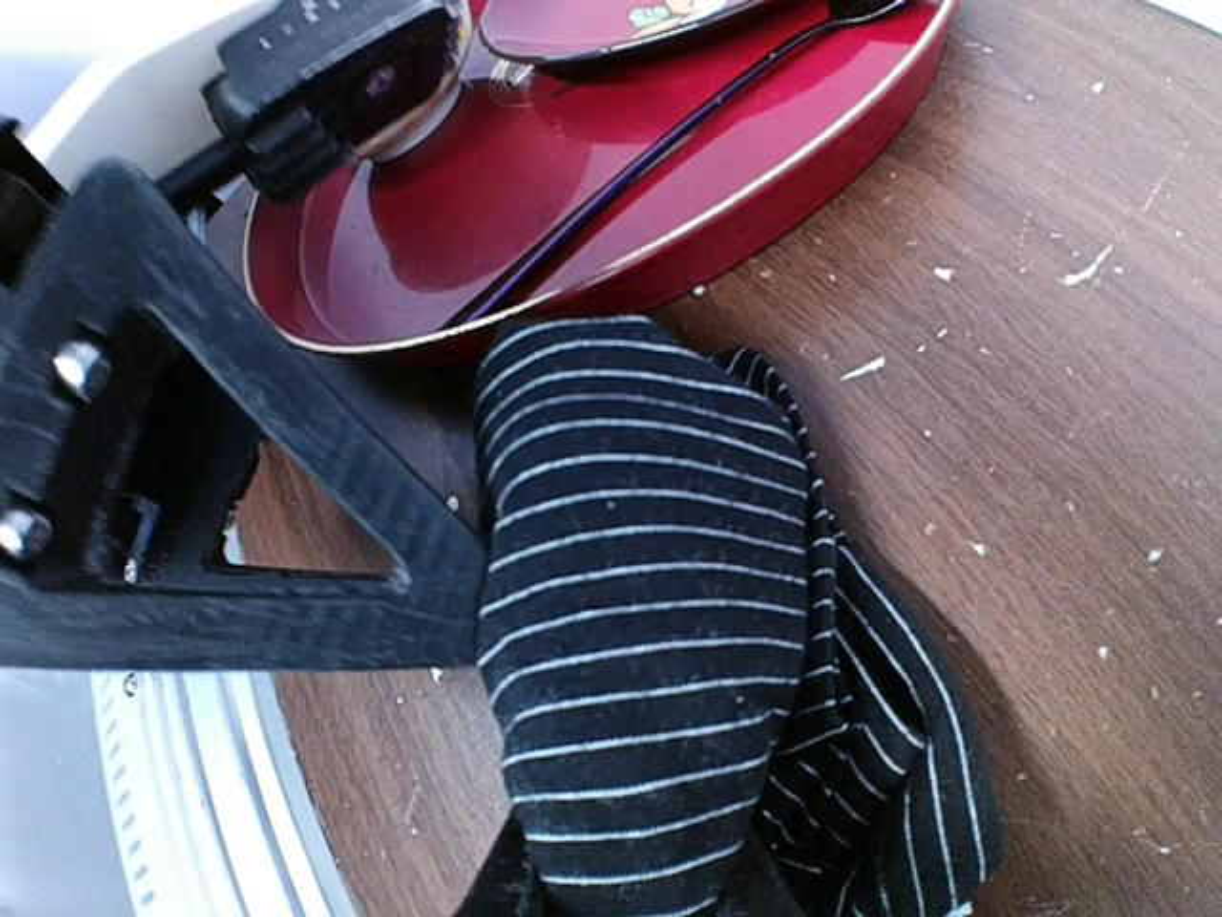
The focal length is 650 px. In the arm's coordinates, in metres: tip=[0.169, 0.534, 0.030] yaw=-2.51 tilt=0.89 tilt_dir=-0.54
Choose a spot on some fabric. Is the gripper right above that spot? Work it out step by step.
Fabric: at (736, 726)
Going straight down, the gripper lands at: (629, 804)
Offset right in the picture ≈ 0.023 m
Offset up in the picture ≈ 0.013 m
Picture right, in the arm's axes = (cos(yaw), sin(yaw)) = (cos(-2.51), sin(-2.51)) = (-0.807, -0.590)
Picture up, in the arm's axes = (-sin(yaw), cos(yaw)) = (0.590, -0.807)
Move = offset right × picture right + offset up × picture up = 0.023 × (-0.807, -0.590) + 0.013 × (0.590, -0.807) = (-0.011, -0.024) m
Goal = tip + move = (0.169, 0.534) + (-0.011, -0.024) = (0.158, 0.510) m
Length of the move = √((-0.011)² + (-0.024)²) = 0.026 m
Lined up (within 0.02 m)? 0.026 ≥ 0.02, so no
